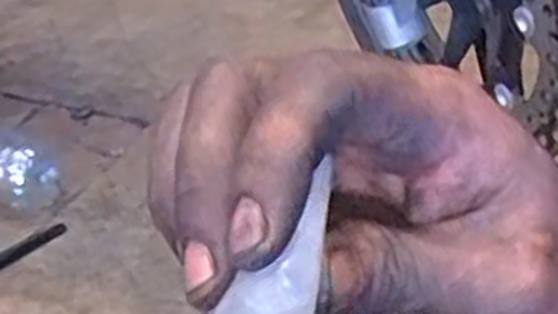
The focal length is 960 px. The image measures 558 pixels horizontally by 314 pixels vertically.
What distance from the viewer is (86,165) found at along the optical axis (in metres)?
0.86

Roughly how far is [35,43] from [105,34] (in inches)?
3.34

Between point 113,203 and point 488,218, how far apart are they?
2.024ft

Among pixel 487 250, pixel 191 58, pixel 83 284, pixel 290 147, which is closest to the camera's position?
pixel 290 147

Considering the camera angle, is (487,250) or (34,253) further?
(34,253)

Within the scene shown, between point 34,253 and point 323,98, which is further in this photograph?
point 34,253

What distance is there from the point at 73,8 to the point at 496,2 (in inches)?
29.84

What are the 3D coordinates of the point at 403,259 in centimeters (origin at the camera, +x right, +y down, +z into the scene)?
(2.8, 2.3, 21.4)

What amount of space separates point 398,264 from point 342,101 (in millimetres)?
42

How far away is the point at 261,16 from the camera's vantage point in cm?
122.1

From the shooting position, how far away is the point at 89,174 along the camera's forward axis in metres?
0.85

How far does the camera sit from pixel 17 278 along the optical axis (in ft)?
2.35

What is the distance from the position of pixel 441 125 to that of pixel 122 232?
1.908 feet

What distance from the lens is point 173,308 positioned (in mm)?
686

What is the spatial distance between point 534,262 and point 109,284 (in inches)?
20.62

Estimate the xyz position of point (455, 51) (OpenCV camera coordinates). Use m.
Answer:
(0.117, -0.070, 0.645)

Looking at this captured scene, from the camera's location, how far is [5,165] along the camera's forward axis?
769mm

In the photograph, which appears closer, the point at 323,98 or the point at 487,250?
the point at 323,98

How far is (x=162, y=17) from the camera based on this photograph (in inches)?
47.52

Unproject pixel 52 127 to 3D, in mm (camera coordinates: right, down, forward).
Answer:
(-215, -28, 913)

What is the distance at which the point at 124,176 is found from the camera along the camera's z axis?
33.44 inches

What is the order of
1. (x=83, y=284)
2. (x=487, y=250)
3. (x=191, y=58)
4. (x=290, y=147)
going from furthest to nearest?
1. (x=191, y=58)
2. (x=83, y=284)
3. (x=487, y=250)
4. (x=290, y=147)

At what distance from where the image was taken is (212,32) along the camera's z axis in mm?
1162
